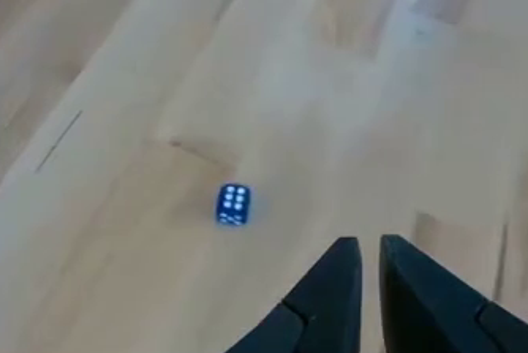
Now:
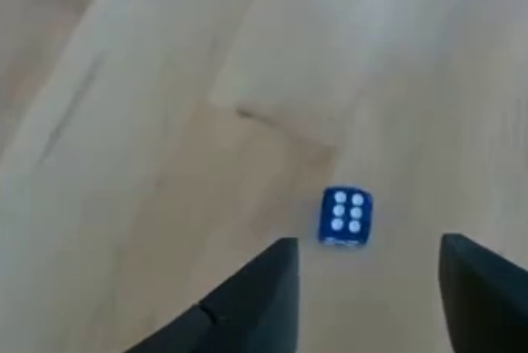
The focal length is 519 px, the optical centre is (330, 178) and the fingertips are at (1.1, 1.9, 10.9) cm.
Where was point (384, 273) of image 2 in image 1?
[259, 240]
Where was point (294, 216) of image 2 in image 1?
[202, 205]
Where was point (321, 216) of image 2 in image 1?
[218, 202]
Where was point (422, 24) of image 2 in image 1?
[295, 96]
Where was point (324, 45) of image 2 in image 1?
[230, 105]
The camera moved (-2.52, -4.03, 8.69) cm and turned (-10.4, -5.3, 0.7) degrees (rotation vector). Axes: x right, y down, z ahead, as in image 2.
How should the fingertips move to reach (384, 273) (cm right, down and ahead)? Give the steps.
In image 1: (259, 240)
Lens distortion: small
With the camera's turn undone = (259, 240) rotated by (10.4, 5.3, -0.7) degrees = (308, 146)
Parallax in y = 146 - 273 = -127 px
Pixels from centre = 146 - 178 = -32 px
Depth = (focal length × move down - pixels from centre × move ahead) / parallax = (519 × (-4.03) - (-32) × 8.69) / (-127) = (-2091.57 - (-278.08)) / (-127) = -1813.49 / (-127) = 14.3 cm
Right of the camera = (x - centre x) × depth / focal length = (384 - 330) × 14.3 / 519 = 1.5 cm
Down from the camera = (y - centre y) × depth / focal length = (273 - 178) × 14.3 / 519 = 2.6 cm
Offset = (right, down, depth) - fingertips = (1.5, 2.6, 14.3) - (1.1, 1.9, 10.9) = (0.4, 0.7, 3.4) cm
Between the fingers? no
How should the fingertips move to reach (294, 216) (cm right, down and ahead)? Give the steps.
In image 1: (202, 205)
Lens distortion: small
With the camera's turn undone = (202, 205) rotated by (10.4, 5.3, -0.7) degrees = (251, 112)
Parallax in y = 112 - 216 = -104 px
Pixels from centre = 112 - 178 = -66 px
Depth = (focal length × move down - pixels from centre × move ahead) / parallax = (519 × (-4.03) - (-66) × 8.69) / (-104) = (-2091.57 - (-573.54)) / (-104) = -1518.03 / (-104) = 14.6 cm
Right of the camera = (x - centre x) × depth / focal length = (294 - 330) × 14.6 / 519 = -1.0 cm
Down from the camera = (y - centre y) × depth / focal length = (216 - 178) × 14.6 / 519 = 1.1 cm
Offset = (right, down, depth) - fingertips = (-1.0, 1.1, 14.6) - (1.1, 1.9, 10.9) = (-2.1, -0.8, 3.7) cm
Between the fingers? no
